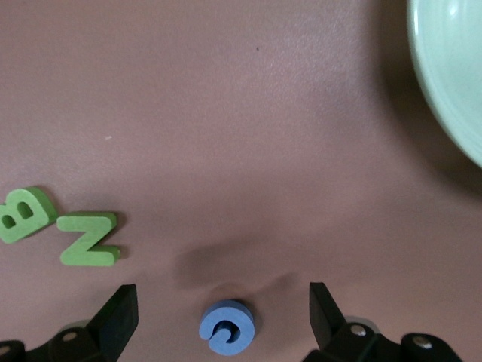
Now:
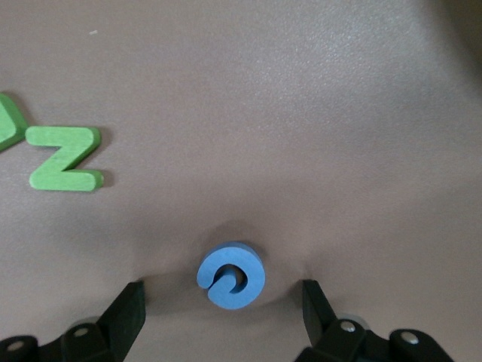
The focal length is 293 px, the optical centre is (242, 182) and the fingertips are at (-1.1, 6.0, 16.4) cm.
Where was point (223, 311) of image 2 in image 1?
[221, 355]
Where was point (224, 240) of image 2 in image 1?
[221, 298]
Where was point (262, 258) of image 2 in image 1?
[252, 312]
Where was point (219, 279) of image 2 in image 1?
[217, 332]
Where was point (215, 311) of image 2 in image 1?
[215, 355]
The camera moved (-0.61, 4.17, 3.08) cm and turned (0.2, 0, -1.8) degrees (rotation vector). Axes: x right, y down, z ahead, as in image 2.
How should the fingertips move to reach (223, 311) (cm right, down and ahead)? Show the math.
In image 1: (221, 355)
Lens distortion: small
Corrected for the turn = (221, 355) rotated by (-0.2, 0, 1.8) degrees = (216, 356)
Shift in y = 356 - 311 = 45 px
Pixels from centre = 356 - 182 = 174 px
Depth = (focal length × move down - pixels from centre × move ahead) / shift = (293 × 4.17 - 174 × 3.08) / 45 = (1221.81 - 535.92) / 45 = 685.89 / 45 = 15.2 cm
Right of the camera = (x - centre x) × depth / focal length = (223 - 242) × 15.2 / 293 = -1.0 cm
Down from the camera = (y - centre y) × depth / focal length = (311 - 182) × 15.2 / 293 = 6.7 cm
From the fingertips = (right, down, depth) - fingertips = (-1.0, 6.7, 15.2) - (-1.1, 6.0, 16.4) = (0.1, 0.7, -1.2) cm
If I closed now, would that point be between the fingertips? yes
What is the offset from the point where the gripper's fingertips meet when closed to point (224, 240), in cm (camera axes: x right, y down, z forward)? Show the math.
In image 1: (221, 298)
Lens distortion: small
Corrected for the turn = (221, 298) rotated by (-0.2, 0, 1.8) degrees = (217, 298)
Shift in y = 298 - 240 = 58 px
Pixels from centre = 298 - 182 = 116 px
Depth = (focal length × move down - pixels from centre × move ahead) / shift = (293 × 4.17 - 116 × 3.08) / 58 = (1221.81 - 357.28) / 58 = 864.53 / 58 = 14.9 cm
Right of the camera = (x - centre x) × depth / focal length = (224 - 242) × 14.9 / 293 = -0.9 cm
Down from the camera = (y - centre y) × depth / focal length = (240 - 182) × 14.9 / 293 = 2.9 cm
From the fingertips = (right, down, depth) - fingertips = (-0.9, 2.9, 14.9) - (-1.1, 6.0, 16.4) = (0.2, -3.1, -1.5) cm
If I closed now, would that point be between the fingertips? no
